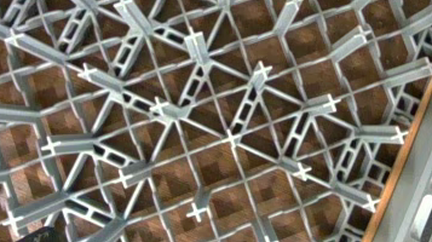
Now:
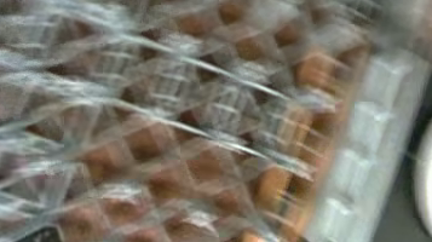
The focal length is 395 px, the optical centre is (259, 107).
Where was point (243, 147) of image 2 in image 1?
[307, 174]
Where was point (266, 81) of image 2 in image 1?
[332, 109]
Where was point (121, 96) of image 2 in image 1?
[192, 116]
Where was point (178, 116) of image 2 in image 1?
[244, 139]
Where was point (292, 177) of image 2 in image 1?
[353, 208]
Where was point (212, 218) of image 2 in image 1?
out of view
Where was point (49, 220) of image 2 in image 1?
[118, 230]
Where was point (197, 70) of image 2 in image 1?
[265, 95]
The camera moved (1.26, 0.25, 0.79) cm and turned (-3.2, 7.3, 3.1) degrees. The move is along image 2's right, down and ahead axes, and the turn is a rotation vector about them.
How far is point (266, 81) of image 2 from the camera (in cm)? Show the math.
Match in image 1: (332, 109)
Lens distortion: small
Corrected for the turn = (332, 109) rotated by (3.2, -7.3, -3.1) degrees = (280, 84)
Parallax in x = 280 − 266 = 14 px
Pixels from centre = 280 − 259 = 21 px
Depth = (focal length × move right − pixels from centre × move ahead) / parallax = (395 × 1.26 − 21 × 0.79) / 14 = (497.7 − 16.59) / 14 = 481.11 / 14 = 34.4 cm
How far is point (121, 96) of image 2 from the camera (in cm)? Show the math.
Match in image 1: (192, 116)
Lens distortion: small
Corrected for the turn = (192, 116) rotated by (3.2, -7.3, -3.1) degrees = (139, 99)
Parallax in x = 139 − 121 = 18 px
Pixels from centre = 139 − 259 = -120 px
Depth = (focal length × move right − pixels from centre × move ahead) / parallax = (395 × 1.26 − (-120) × 0.79) / 18 = (497.7 − (-94.8)) / 18 = 592.5 / 18 = 32.9 cm
